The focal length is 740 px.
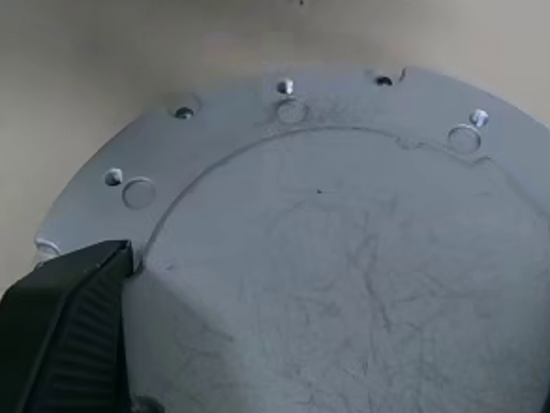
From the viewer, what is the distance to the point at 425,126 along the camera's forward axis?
4.38 inches

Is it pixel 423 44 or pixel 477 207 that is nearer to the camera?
pixel 477 207

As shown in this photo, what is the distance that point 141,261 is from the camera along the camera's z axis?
0.319 ft

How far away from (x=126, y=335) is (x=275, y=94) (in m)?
0.04

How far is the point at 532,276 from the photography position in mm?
95

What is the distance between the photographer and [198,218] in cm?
9.9

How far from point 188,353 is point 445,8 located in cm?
11.8

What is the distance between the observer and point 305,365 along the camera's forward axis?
9.0 centimetres

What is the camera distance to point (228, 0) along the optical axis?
0.571ft

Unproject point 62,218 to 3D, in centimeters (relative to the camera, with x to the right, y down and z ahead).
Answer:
(-3.0, 0.2, 10.5)

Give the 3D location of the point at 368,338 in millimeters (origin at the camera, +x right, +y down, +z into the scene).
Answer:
(11, 16, 91)

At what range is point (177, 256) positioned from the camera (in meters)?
0.10

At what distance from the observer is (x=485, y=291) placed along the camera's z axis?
94mm

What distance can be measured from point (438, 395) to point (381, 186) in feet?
0.09

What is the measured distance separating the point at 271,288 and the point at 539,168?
1.79 inches

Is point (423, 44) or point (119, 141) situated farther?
point (423, 44)

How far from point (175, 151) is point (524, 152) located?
2.04 inches

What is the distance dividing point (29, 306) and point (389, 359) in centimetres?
4.2

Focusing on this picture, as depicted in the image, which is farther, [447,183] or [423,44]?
[423,44]

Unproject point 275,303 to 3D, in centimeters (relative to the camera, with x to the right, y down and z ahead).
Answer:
(0.0, 1.2, 9.3)

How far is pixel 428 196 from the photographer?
0.332 ft
